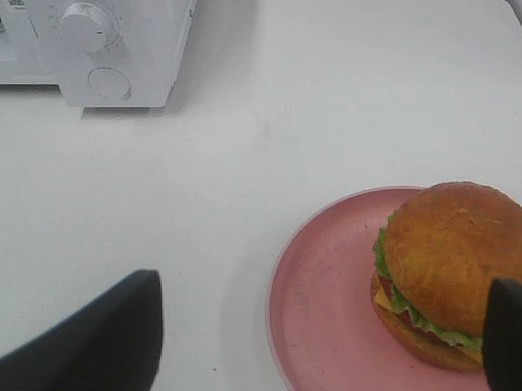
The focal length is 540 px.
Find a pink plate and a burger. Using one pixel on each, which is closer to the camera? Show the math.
Pink plate: pixel (320, 331), depth ~ 37.4 cm
Burger: pixel (458, 273), depth ~ 30.7 cm
Depths: 30.7 < 37.4
Closer to the camera: burger
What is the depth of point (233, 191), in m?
0.469
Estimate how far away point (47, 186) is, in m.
0.470
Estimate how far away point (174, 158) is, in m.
0.496
